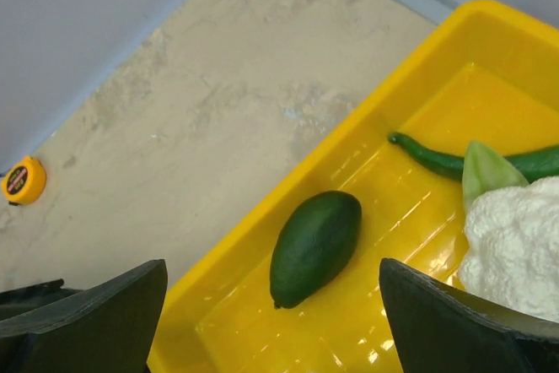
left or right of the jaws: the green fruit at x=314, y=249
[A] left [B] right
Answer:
[B]
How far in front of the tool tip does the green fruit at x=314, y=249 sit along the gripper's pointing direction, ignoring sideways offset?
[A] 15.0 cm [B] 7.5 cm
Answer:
[B]
